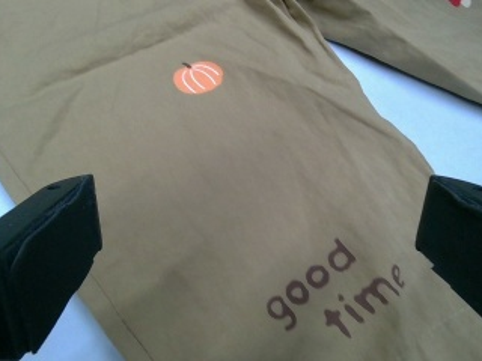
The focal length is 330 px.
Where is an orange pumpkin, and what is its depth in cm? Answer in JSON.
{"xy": [198, 77], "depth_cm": 18.2}
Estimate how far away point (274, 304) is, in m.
0.123
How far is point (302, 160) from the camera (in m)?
0.158
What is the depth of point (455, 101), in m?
0.191
